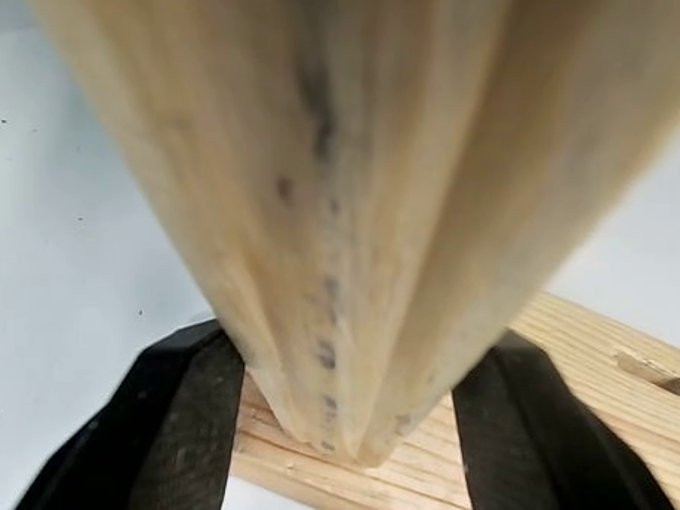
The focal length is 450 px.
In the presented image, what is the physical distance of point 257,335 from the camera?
0.246 ft

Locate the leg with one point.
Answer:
(340, 141)

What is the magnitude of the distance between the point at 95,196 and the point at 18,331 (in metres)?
0.076

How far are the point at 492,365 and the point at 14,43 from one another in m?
0.336

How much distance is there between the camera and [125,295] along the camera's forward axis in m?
0.204

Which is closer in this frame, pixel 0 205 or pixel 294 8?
pixel 294 8

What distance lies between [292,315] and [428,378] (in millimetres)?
25

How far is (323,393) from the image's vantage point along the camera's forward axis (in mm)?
83

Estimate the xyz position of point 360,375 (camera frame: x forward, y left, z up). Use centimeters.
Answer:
(7.3, -0.3, -2.0)

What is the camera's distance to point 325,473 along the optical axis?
147 millimetres

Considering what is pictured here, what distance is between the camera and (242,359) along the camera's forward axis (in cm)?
8.9

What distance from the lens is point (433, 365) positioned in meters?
0.068

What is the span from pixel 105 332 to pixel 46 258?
47 millimetres

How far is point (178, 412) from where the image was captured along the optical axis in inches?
2.43

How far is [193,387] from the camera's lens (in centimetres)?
6.6

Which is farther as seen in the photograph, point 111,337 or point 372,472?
point 111,337

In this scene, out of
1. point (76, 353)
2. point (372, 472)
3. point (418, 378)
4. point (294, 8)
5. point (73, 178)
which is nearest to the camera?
point (294, 8)

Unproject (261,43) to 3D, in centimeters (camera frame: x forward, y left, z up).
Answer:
(5.0, 0.8, 2.2)
